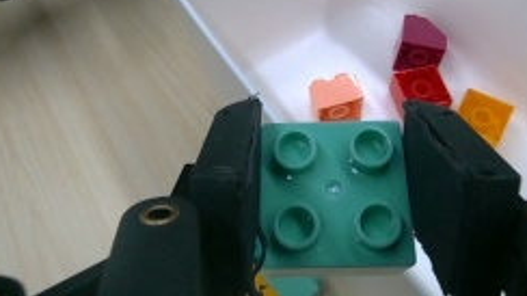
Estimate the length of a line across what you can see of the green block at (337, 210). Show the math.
Physical span ≈ 3.5 cm
Endpoints: (336, 121), (339, 271)
Span in pixels = √((339 − 336)² + (271 − 121)²) = 150 px
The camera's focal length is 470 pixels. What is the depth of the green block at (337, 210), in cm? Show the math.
Distance = focal length × physical span ÷ span in pixels = 470 × 3.5 ÷ 150 = 11.0 cm
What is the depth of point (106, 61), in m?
0.386
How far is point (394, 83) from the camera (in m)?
0.327
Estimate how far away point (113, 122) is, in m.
0.353
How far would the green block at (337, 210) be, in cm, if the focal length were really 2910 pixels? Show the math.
Distance = focal length × physical span ÷ span in pixels = 2910 × 3.5 ÷ 150 = 67.9 cm
